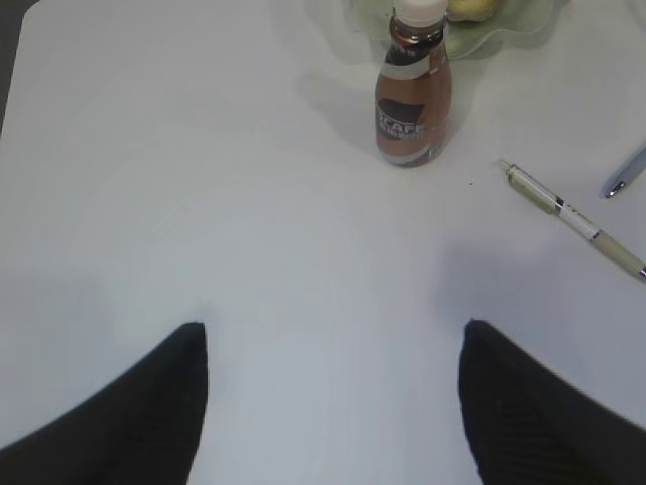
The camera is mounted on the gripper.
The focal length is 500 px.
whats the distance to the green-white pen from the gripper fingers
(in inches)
13.3 inches
